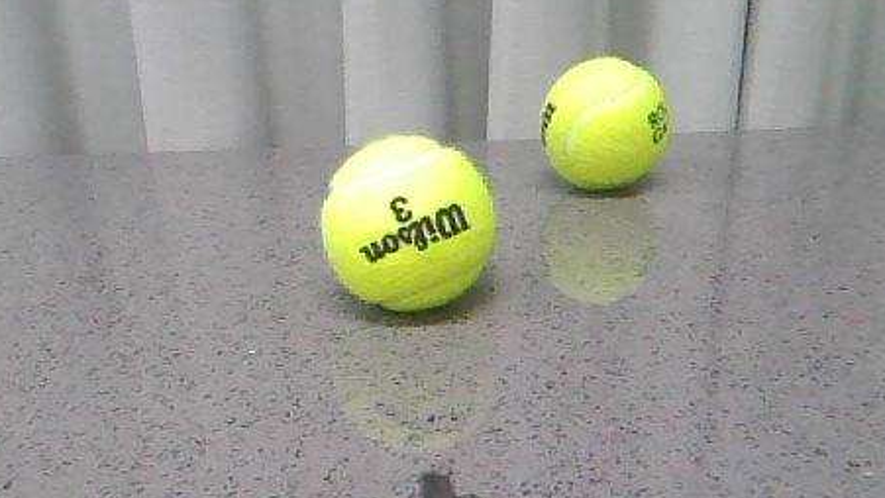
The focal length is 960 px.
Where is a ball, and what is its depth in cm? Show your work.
Pixel: (407, 210)
Endpoints: (409, 136), (409, 310)
Apparent size = 310 - 136 = 174 px
True size ≈ 6.8 cm
Distance from the camera = focal length · true size / apparent size = 960 · 6.8 / 174 = 37.5 cm
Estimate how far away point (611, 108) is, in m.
0.49
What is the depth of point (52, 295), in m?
0.44
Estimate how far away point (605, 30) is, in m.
0.63
